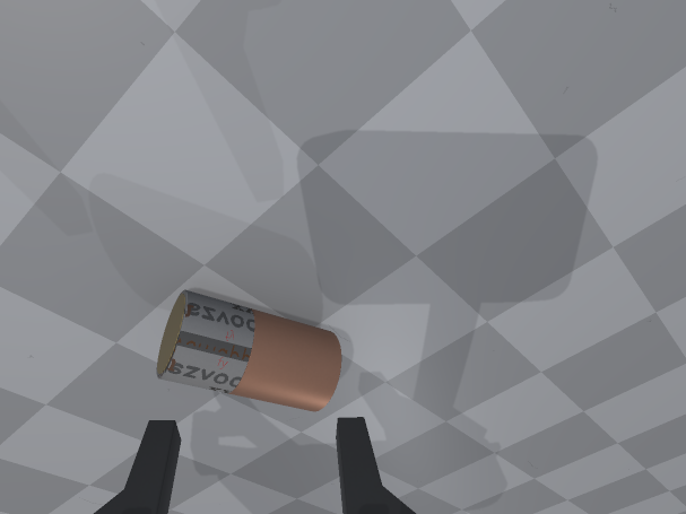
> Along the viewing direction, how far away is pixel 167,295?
13.8 cm
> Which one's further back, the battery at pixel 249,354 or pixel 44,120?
the battery at pixel 249,354
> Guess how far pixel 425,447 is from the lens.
22.4 cm
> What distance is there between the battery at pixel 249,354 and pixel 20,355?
8.1 cm
